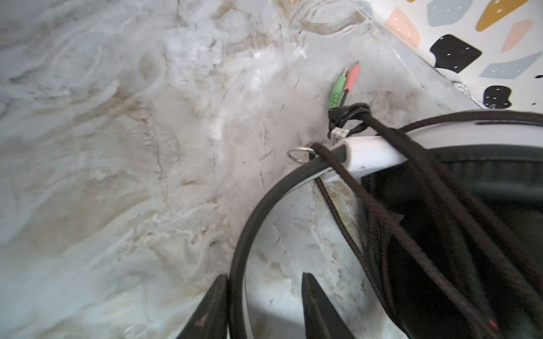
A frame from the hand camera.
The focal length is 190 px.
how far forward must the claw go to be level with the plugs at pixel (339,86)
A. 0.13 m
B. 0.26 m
A
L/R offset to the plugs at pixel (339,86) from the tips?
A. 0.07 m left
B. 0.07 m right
B
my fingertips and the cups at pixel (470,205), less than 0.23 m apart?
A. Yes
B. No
A
